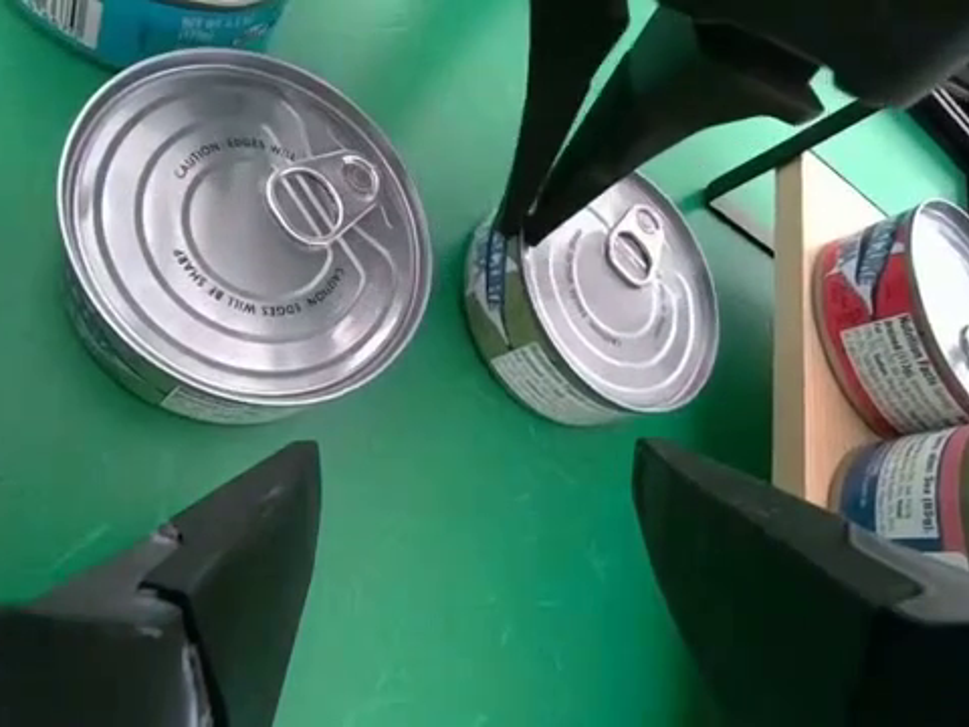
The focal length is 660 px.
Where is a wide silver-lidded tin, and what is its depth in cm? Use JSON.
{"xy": [247, 231], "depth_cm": 14.8}
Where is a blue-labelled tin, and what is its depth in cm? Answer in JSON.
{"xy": [953, 503], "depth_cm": 17.6}
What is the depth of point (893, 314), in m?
0.21
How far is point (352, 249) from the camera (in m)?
0.16
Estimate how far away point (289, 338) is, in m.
0.14
